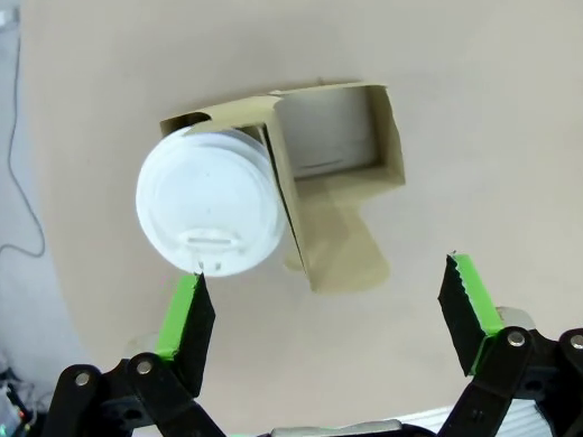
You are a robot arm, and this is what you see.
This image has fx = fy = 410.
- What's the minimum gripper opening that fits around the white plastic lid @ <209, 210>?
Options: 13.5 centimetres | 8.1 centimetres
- 8.1 centimetres
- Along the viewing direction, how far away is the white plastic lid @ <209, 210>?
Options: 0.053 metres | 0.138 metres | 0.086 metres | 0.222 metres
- 0.222 metres
